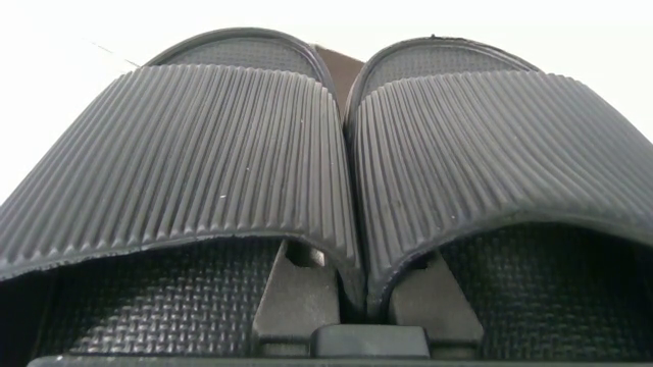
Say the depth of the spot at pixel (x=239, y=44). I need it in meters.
Looks like 0.126 m.
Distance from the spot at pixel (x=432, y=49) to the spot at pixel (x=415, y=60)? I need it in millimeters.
Estimated: 10 mm.
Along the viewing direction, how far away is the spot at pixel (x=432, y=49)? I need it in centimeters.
It's 12.8 cm away.
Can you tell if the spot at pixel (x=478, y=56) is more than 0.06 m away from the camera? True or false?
True
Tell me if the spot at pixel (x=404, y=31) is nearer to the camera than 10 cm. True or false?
False
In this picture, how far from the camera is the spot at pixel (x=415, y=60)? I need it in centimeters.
Close to 12.5 cm.
